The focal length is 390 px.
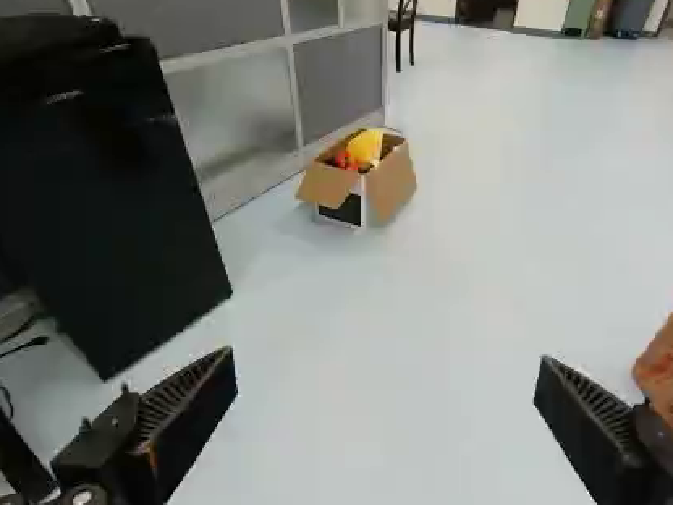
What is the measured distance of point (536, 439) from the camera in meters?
0.951

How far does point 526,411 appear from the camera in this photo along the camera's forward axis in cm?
101.4

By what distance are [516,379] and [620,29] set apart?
22.247 ft

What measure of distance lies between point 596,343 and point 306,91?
5.883 ft

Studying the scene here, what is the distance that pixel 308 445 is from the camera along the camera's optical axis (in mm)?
989

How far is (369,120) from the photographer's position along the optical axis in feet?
8.753

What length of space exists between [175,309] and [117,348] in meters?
0.190

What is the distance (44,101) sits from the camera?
2.750 feet

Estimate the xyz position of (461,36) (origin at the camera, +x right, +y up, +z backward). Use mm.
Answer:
(1877, 3213, -5762)

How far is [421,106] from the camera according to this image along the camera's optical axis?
3.228m

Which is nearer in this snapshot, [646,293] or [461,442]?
[461,442]

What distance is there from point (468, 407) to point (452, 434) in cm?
10.5

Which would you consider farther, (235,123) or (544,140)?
(544,140)

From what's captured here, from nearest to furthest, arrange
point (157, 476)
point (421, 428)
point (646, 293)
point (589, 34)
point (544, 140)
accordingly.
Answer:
point (157, 476) < point (421, 428) < point (646, 293) < point (544, 140) < point (589, 34)

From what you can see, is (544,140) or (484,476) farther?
(544,140)

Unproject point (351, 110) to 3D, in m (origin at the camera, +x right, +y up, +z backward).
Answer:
(0.103, 0.880, -2.484)

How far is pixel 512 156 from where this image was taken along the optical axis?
2.385 m

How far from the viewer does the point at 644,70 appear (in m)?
4.050

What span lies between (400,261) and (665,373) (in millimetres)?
963

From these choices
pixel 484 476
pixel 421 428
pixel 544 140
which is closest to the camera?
pixel 484 476

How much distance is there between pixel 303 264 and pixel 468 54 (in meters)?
4.421

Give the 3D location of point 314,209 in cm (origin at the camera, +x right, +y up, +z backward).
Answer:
(-10.3, 20.6, -195.4)

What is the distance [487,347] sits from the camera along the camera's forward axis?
47.53 inches
